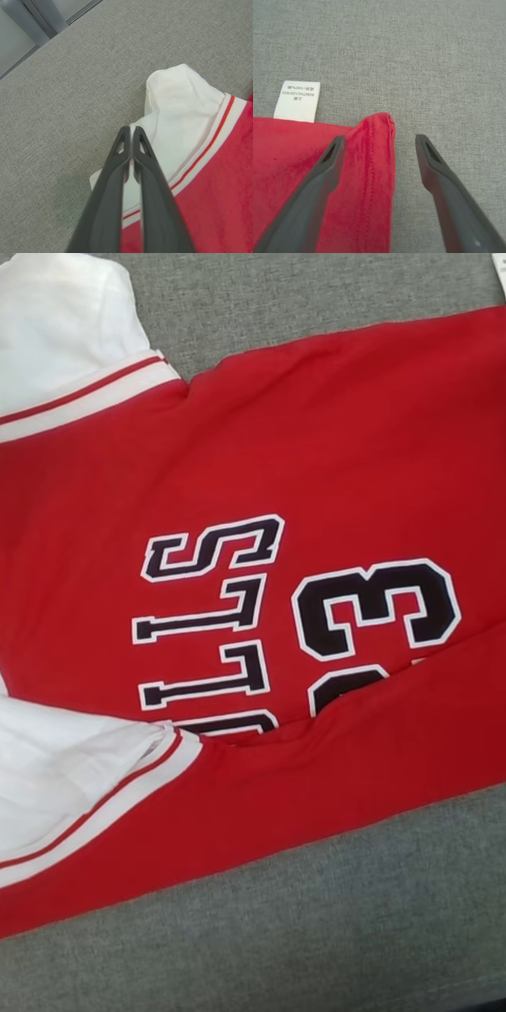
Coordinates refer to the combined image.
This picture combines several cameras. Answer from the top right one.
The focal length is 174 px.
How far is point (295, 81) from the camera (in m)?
0.126
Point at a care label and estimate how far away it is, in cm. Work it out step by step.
Location: (297, 100)
Edge pixels: (278, 98), (317, 102)
Span in the image = sqrt((317 - 278)^2 + (102 - 98)^2) = 39 px
True span ≈ 2.7 cm
Depth = focal length * true span / span in the image = 174 * 2.7 / 39 = 12.0 cm
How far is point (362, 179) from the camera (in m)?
0.109
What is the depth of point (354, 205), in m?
0.106
